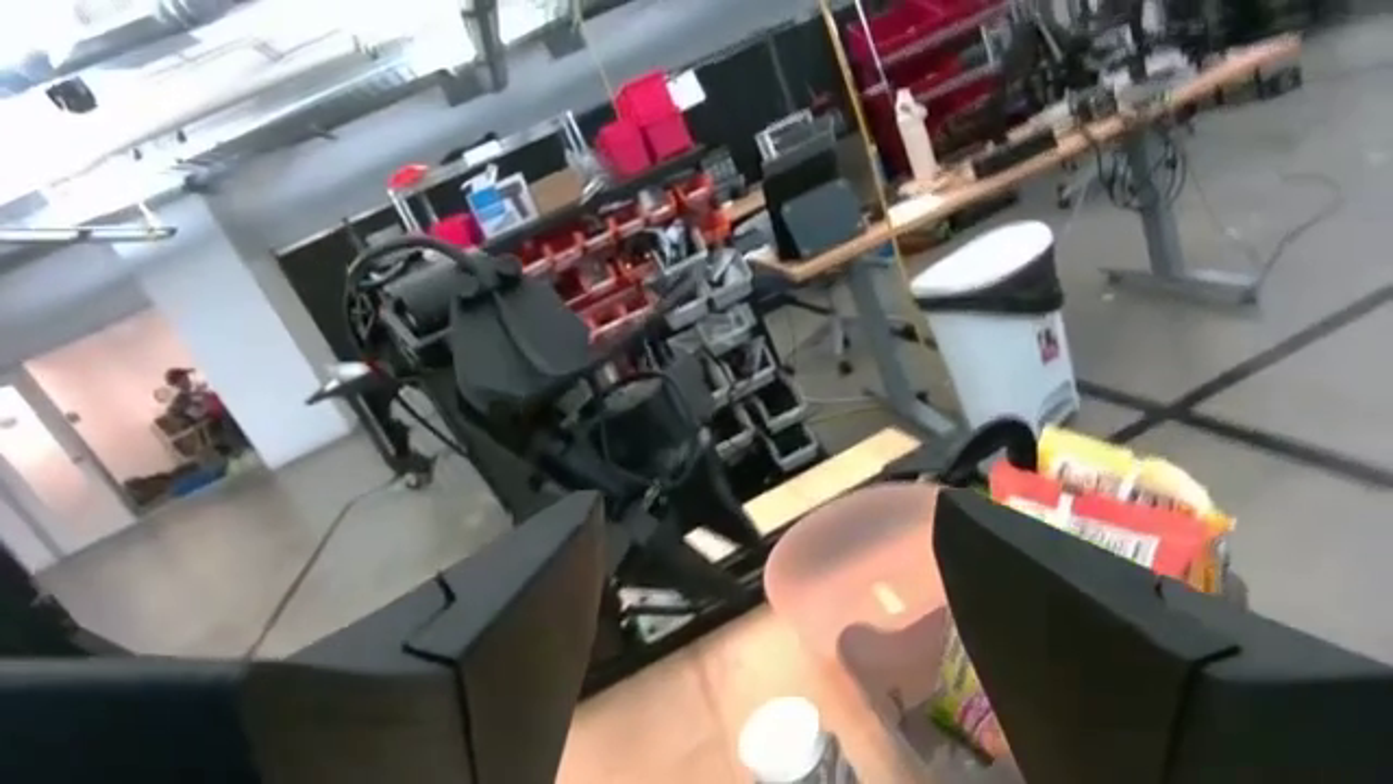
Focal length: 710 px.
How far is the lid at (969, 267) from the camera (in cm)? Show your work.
Actual span ~ 44.5 cm
Edge pixels: (915, 295), (1048, 229)
Span in the image = sqrt((1048 - 915)**2 + (295 - 229)**2) = 148 px
Depth = focal length * actual span / span in the image = 710 * 44.5 / 148 = 213.5 cm
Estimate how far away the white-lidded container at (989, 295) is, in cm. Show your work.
Actual span ~ 37.1 cm
Edge pixels: (937, 341), (1064, 320)
Span in the image = sqrt((1064 - 937)**2 + (341 - 320)**2) = 129 px
Depth = focal length * actual span / span in the image = 710 * 37.1 / 129 = 204.2 cm
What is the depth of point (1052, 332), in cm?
209.6
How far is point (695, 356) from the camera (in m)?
2.299
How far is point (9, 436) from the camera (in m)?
4.666
